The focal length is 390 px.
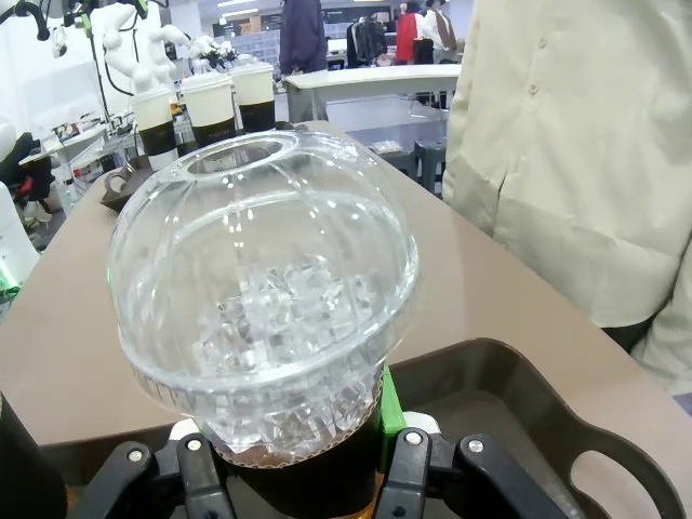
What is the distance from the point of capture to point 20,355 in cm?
30.2

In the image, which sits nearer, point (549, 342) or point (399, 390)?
point (399, 390)

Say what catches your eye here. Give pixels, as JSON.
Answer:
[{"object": "iced coffee", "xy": [265, 304]}]

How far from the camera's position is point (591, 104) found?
32.3 centimetres

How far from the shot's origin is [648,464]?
0.137 meters

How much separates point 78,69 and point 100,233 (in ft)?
7.292

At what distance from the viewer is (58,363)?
0.957 feet

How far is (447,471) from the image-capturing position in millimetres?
90

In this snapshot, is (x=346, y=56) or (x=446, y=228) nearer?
(x=446, y=228)

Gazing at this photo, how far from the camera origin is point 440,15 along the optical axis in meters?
4.204

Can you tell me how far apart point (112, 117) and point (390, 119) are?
3246 millimetres

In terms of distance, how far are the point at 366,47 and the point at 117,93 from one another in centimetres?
524.0

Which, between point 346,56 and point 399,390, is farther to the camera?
point 346,56

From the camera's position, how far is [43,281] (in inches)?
16.82

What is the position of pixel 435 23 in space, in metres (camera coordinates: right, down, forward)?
(1.149, -3.183, 4.302)

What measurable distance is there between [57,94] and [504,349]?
260.8 cm

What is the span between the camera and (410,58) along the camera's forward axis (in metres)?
5.234

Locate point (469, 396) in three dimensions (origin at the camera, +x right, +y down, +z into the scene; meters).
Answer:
(0.079, 0.082, 0.234)
